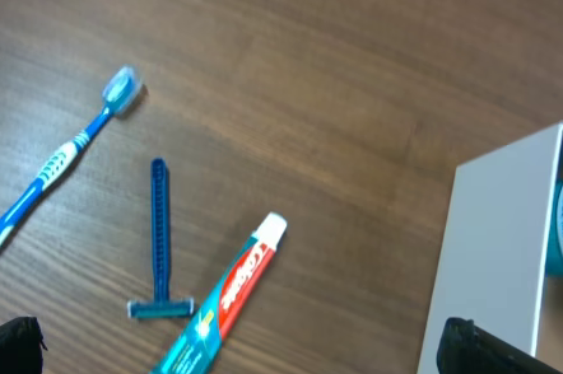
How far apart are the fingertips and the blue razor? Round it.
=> Right now, the blue razor is 0.21 m from the gripper tips.
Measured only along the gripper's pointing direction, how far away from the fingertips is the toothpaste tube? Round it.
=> The forward offset of the toothpaste tube from the gripper's fingertips along the approach axis is 0.15 m.
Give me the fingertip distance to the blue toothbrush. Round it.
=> The distance from the fingertips to the blue toothbrush is 0.24 m.
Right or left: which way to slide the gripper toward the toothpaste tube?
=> Relative to my fingers, the toothpaste tube is on my left.
